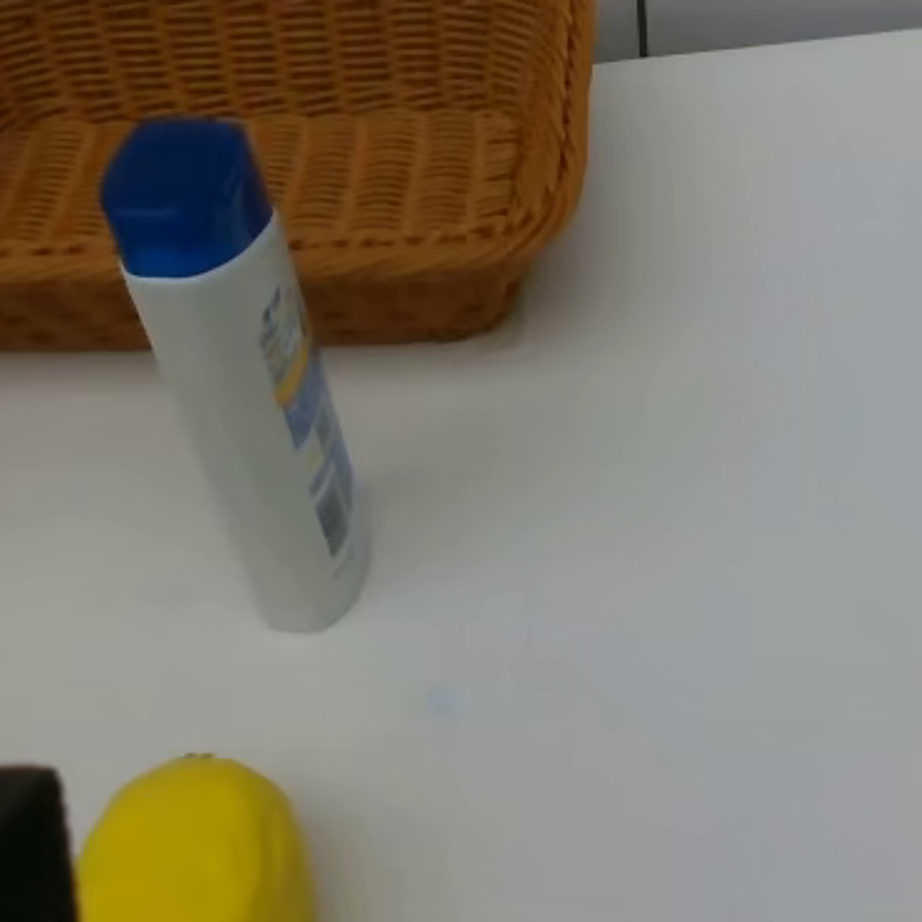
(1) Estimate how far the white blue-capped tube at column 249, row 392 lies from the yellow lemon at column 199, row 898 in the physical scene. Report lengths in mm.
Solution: Around 127 millimeters, point to point.
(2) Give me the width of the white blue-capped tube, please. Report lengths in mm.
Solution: Maybe 42 millimeters.
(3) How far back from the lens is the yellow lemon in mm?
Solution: 357 millimeters from the camera.
